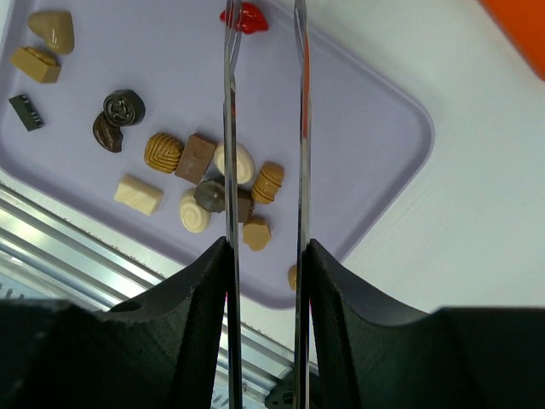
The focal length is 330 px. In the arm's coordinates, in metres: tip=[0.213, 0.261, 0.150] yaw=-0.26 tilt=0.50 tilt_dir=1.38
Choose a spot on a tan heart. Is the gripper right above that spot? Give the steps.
Tan heart: at (52, 25)
Where the gripper would land: (276, 169)
Gap right in the image ~ -0.155 m
Gap up in the image ~ 0.101 m
Image right, in the arm's axes = (cos(yaw), sin(yaw)) = (cos(-0.26), sin(-0.26)) = (0.966, -0.257)
Image up, in the arm's axes = (-sin(yaw), cos(yaw)) = (0.257, 0.966)
Move = gap right * image right + gap up * image up = -0.155 * (0.966, -0.257) + 0.101 * (0.257, 0.966) = (-0.124, 0.137) m
New position = tip + move = (0.213, 0.261) + (-0.124, 0.137) = (0.089, 0.398) m
Distance to move = sqrt((-0.124)**2 + 0.137**2) = 0.185 m
Lined up (within 0.02 m)? 0.185 >= 0.02, so no
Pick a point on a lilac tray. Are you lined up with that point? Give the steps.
Lilac tray: at (162, 51)
Where the gripper would land: (276, 169)
Gap right in the image ~ -0.084 m
Gap up in the image ~ 0.086 m
Image right, in the arm's axes = (cos(yaw), sin(yaw)) = (cos(-0.26), sin(-0.26)) = (0.966, -0.257)
Image up, in the arm's axes = (-sin(yaw), cos(yaw)) = (0.257, 0.966)
Move = gap right * image right + gap up * image up = -0.084 * (0.966, -0.257) + 0.086 * (0.257, 0.966) = (-0.059, 0.105) m
New position = tip + move = (0.213, 0.261) + (-0.059, 0.105) = (0.154, 0.366) m
Distance to move = sqrt((-0.059)**2 + 0.105**2) = 0.120 m
Lined up (within 0.02 m)? 0.120 >= 0.02, so no
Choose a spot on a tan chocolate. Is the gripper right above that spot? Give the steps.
Tan chocolate: at (163, 151)
Where the gripper would land: (276, 169)
Gap right in the image ~ -0.086 m
Gap up in the image ~ 0.015 m
Image right, in the arm's axes = (cos(yaw), sin(yaw)) = (cos(-0.26), sin(-0.26)) = (0.966, -0.257)
Image up, in the arm's axes = (-sin(yaw), cos(yaw)) = (0.257, 0.966)
Move = gap right * image right + gap up * image up = -0.086 * (0.966, -0.257) + 0.015 * (0.257, 0.966) = (-0.079, 0.037) m
New position = tip + move = (0.213, 0.261) + (-0.079, 0.037) = (0.134, 0.298) m
Distance to move = sqrt((-0.079)**2 + 0.037**2) = 0.087 m
Lined up (within 0.02 m)? 0.087 >= 0.02, so no
